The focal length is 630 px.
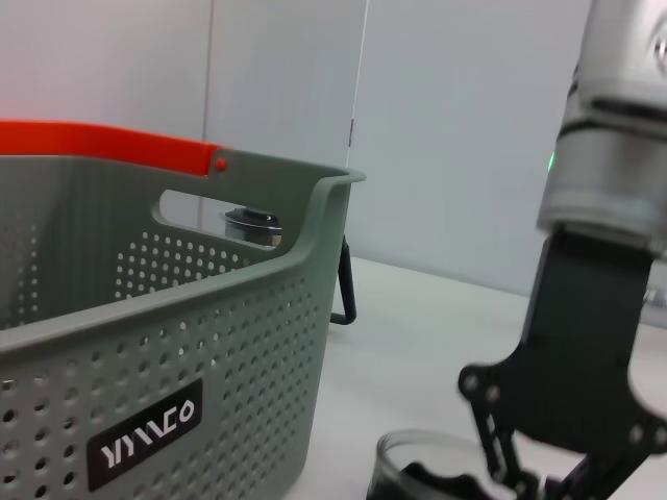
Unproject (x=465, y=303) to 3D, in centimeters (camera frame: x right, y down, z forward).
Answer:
(17.5, 6.3, 80.1)

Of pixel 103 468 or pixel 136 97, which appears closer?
pixel 103 468

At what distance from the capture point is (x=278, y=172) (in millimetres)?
411

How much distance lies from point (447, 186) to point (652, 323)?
31.8 cm

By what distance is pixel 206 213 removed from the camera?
0.665 metres

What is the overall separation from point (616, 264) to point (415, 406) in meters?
0.267

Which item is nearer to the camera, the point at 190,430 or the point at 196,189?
the point at 190,430

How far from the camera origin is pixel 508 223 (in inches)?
34.56

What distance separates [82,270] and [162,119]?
16.8 cm

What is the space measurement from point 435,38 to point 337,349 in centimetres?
50.0

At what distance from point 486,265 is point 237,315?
2.232 feet

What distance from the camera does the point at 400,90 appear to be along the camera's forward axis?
0.918 metres

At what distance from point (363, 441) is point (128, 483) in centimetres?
23.8

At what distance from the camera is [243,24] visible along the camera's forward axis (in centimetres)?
65.9

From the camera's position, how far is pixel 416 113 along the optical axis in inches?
35.96

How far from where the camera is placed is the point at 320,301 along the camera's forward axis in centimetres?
35.1

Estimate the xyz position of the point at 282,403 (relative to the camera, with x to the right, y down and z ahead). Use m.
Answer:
(-0.023, 0.079, 0.335)

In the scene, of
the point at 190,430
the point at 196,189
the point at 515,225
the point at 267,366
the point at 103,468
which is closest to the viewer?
the point at 103,468

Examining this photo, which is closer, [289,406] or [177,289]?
[177,289]

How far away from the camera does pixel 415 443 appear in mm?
453

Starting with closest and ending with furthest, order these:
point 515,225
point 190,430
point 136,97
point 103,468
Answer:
1. point 103,468
2. point 190,430
3. point 136,97
4. point 515,225

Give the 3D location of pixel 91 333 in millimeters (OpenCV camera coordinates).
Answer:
(-74, 25, 200)

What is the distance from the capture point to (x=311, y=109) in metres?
0.822
